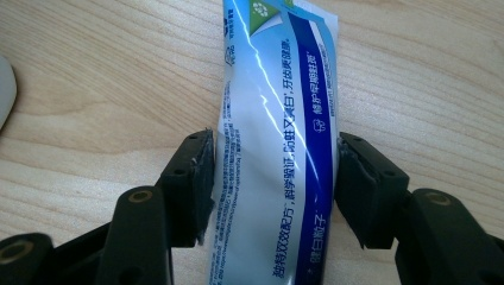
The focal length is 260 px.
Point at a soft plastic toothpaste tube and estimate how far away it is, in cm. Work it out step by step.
Pixel: (277, 133)
Edges: (217, 140), (336, 146)
Apparent size = sqrt((336 - 217)^2 + (146 - 140)^2) = 119 px
True size: about 3.8 cm
Distance = focal length * true size / apparent size = 260 * 3.8 / 119 = 8.3 cm
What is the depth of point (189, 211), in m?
0.072
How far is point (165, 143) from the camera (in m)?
0.117
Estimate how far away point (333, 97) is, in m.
0.079
